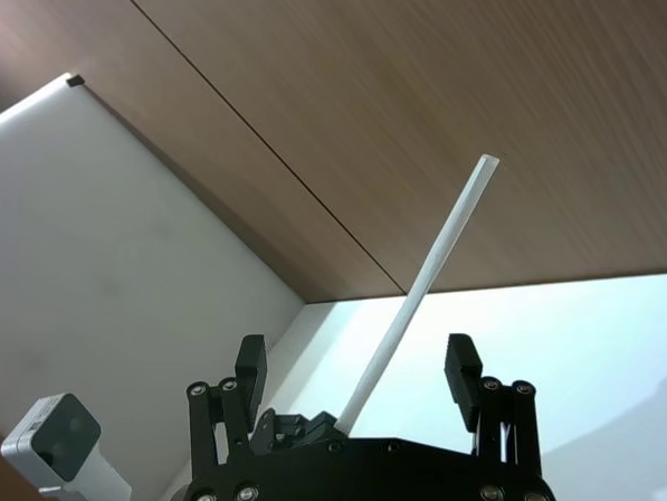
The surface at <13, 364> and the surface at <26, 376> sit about 2.9 centimetres from each other.
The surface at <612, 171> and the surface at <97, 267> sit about 82.1 centimetres from each other.
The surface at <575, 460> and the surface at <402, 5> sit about 40.2 centimetres from each other.
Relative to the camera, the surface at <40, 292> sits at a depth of 76.8 centimetres.
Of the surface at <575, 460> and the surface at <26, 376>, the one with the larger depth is the surface at <26, 376>.
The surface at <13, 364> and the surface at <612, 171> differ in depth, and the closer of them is the surface at <612, 171>.
